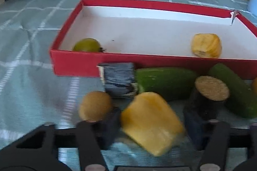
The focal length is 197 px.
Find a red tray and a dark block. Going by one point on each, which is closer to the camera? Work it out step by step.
Red tray: at (167, 63), depth ≈ 20.3 cm
Dark block: at (118, 78), depth ≈ 17.2 cm
Depths: 17.2 < 20.3
Closer to the camera: dark block
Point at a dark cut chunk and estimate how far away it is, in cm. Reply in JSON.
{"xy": [210, 96], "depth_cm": 16.0}
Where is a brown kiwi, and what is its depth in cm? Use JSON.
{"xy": [96, 109], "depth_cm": 14.5}
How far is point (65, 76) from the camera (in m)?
0.20
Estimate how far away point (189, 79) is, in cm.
18.8
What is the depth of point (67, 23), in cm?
25.0
